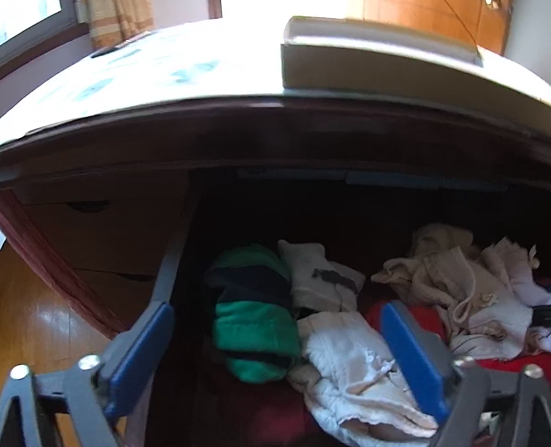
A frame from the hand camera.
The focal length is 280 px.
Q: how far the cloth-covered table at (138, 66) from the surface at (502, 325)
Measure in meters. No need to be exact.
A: approx 0.41 meters
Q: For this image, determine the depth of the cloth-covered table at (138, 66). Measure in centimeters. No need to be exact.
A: 25 centimeters or so.
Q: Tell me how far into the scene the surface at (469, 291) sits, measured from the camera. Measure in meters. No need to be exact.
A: Estimated at 0.17 meters.
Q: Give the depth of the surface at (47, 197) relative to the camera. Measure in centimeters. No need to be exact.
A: The depth is 26 centimeters.
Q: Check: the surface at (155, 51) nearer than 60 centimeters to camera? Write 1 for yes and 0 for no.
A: 1
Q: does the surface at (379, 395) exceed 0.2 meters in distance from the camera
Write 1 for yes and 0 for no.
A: 0
